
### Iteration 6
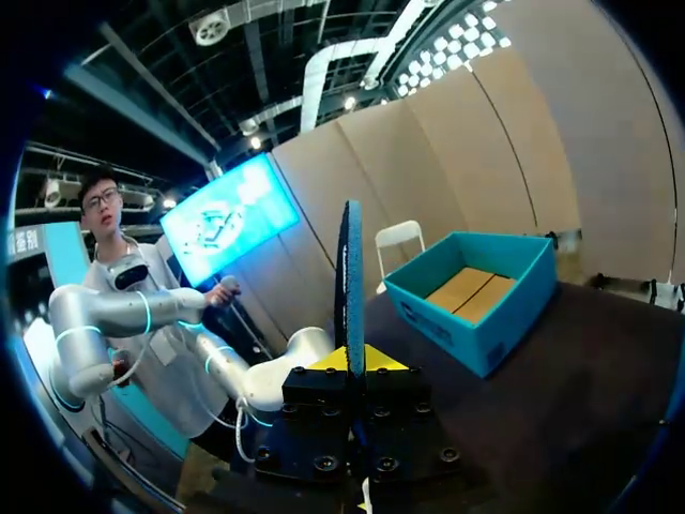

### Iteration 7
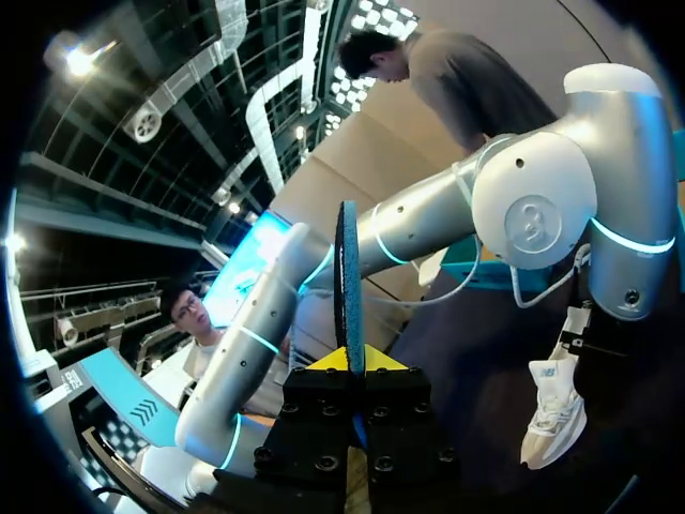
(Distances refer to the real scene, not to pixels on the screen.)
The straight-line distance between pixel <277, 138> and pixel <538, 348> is 21.6 ft.

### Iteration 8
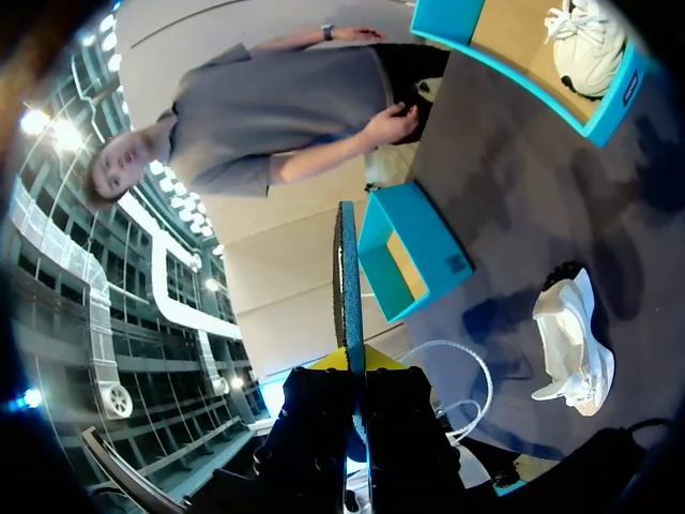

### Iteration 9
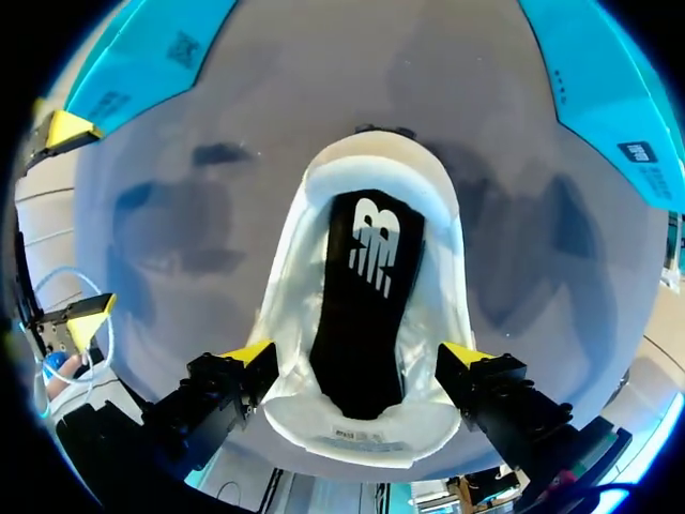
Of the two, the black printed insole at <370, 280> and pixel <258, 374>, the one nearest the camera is pixel <258, 374>.
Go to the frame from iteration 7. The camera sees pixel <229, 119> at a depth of 11.2 ft.
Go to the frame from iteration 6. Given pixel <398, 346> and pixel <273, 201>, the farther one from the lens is pixel <273, 201>.
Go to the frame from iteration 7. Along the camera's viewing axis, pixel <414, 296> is 7.4 ft out.
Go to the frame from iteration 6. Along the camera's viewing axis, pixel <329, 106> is 15.1 ft out.
